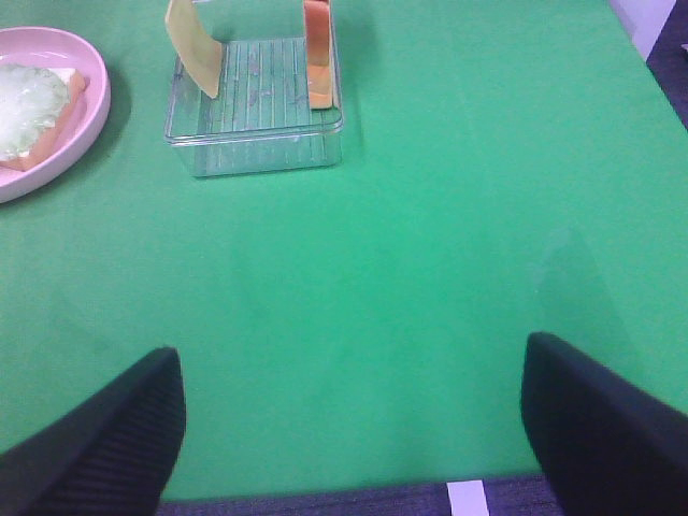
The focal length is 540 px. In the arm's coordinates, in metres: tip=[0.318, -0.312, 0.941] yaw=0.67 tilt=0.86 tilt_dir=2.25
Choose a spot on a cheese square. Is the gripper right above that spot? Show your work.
Cheese square: at (194, 48)
Spot straight below the gripper: (335, 472)
Error right in the picture ≈ -0.126 m
Error up in the picture ≈ 0.341 m
Picture right, in the arm's axes = (cos(yaw), sin(yaw)) = (cos(0.67), sin(0.67)) = (0.784, 0.621)
Picture up, in the arm's axes = (-sin(yaw), cos(yaw)) = (-0.621, 0.784)
Move = error right × picture right + error up × picture up = -0.126 × (0.784, 0.621) + 0.341 × (-0.621, 0.784) = (-0.311, 0.189) m
Target = tip + move = (0.318, -0.312) + (-0.311, 0.189) = (0.007, -0.123) m
Length of the move = √((-0.311)² + 0.189²) = 0.364 m
Lined up (within 0.02 m)? 0.364 ≥ 0.02, so no
